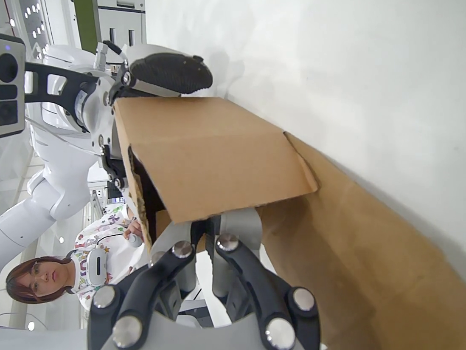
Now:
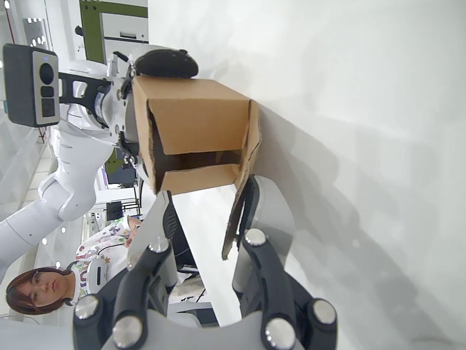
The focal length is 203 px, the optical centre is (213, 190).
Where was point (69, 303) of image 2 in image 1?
[70, 291]
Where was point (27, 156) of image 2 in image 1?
[25, 132]
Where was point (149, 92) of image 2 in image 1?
[134, 133]
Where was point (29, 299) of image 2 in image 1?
[29, 290]
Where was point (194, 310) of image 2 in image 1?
[193, 310]
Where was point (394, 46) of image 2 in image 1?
out of view
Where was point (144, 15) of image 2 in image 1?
out of view
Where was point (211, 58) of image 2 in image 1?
[226, 58]
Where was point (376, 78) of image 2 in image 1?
out of view
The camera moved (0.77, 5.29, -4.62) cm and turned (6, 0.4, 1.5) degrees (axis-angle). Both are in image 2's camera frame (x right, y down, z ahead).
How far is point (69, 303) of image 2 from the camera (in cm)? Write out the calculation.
Match in image 1: (70, 291)
Lens distortion: too large to triangulate
Estimated depth ≈ 82.3 cm
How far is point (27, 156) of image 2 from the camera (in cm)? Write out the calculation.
Match in image 1: (25, 132)
Lens distortion: too large to triangulate
Estimated depth ≈ 538.0 cm
